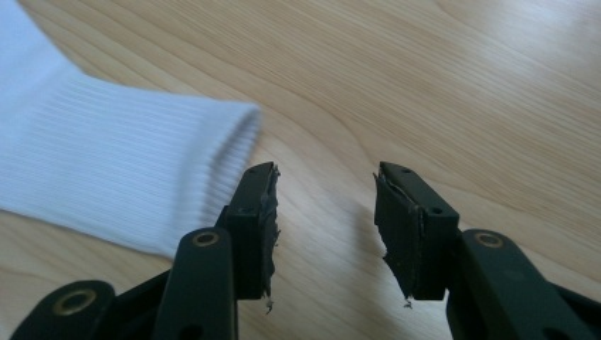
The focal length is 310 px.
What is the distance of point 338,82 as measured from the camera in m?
0.15

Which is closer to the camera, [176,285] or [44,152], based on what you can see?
[176,285]

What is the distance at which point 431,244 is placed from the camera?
0.232 ft

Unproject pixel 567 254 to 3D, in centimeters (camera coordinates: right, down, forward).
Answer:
(10.2, 3.2, 11.7)

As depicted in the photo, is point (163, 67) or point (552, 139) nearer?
point (552, 139)

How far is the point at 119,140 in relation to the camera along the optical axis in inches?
5.42

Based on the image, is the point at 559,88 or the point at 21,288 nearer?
the point at 21,288

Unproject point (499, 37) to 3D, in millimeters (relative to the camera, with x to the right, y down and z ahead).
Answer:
(106, -70, 162)

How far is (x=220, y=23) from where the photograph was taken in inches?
6.82

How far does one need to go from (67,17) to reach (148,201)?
0.14 m

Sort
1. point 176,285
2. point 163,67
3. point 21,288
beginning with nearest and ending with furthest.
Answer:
point 176,285 → point 21,288 → point 163,67

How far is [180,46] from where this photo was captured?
16.7 cm

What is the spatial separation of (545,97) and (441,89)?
0.05m

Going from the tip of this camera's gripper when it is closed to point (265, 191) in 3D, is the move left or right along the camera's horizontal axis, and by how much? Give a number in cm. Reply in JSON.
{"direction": "left", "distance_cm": 1.8}

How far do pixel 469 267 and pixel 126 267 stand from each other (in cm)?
11.9

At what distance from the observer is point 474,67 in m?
0.15

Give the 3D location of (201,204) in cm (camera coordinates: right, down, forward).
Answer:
(-3.7, 1.3, 11.6)

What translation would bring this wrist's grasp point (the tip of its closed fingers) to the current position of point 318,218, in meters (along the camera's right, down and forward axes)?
(-0.001, 0.013, 0.013)

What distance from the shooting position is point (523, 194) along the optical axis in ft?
0.42

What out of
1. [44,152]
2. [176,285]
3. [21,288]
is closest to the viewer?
[176,285]

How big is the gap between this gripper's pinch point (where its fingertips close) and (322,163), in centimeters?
2.5

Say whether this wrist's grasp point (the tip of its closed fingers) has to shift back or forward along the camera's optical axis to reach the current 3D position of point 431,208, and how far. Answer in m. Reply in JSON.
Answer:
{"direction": "back", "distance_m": 0.041}

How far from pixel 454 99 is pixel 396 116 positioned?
0.100 feet

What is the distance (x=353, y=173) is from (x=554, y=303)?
0.287 ft

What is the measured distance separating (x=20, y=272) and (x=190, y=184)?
3.02 inches

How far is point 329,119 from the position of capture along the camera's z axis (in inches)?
5.69

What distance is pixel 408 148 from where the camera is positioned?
13.7cm
